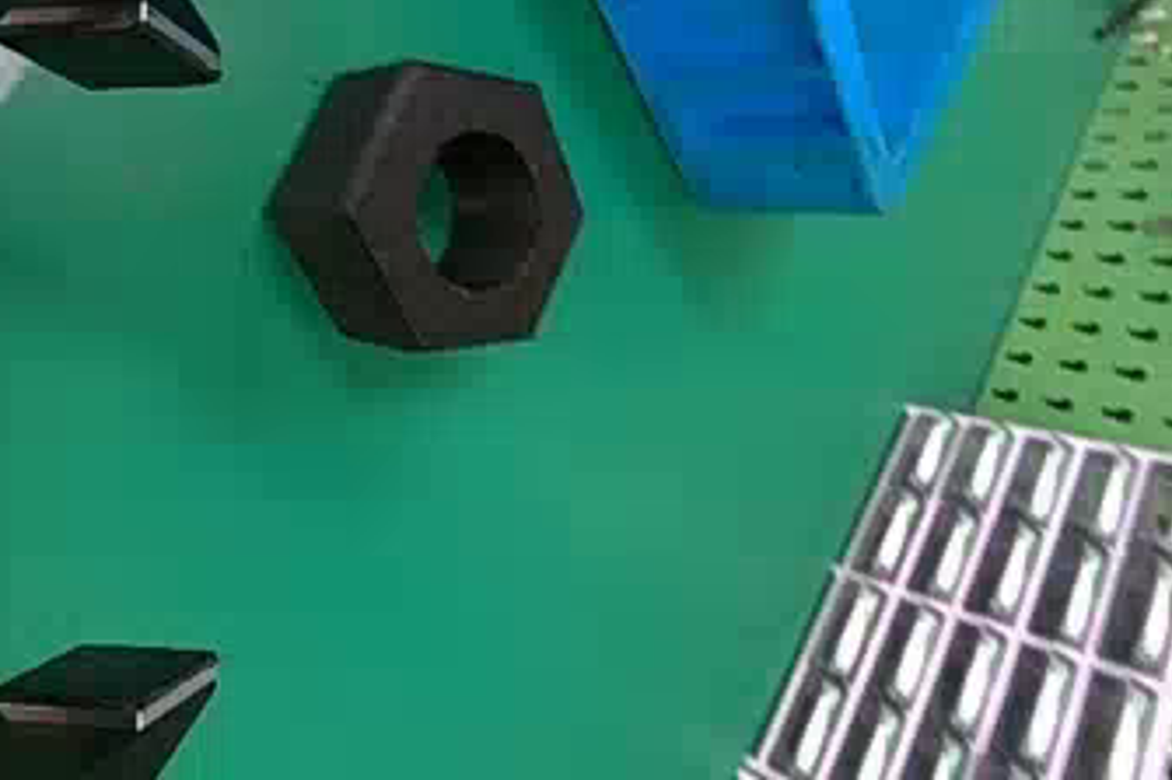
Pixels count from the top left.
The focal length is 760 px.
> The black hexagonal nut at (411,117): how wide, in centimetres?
10.0 cm.
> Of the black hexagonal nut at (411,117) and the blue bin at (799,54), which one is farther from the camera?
The blue bin.
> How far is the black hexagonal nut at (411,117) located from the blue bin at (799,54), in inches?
6.5 in.
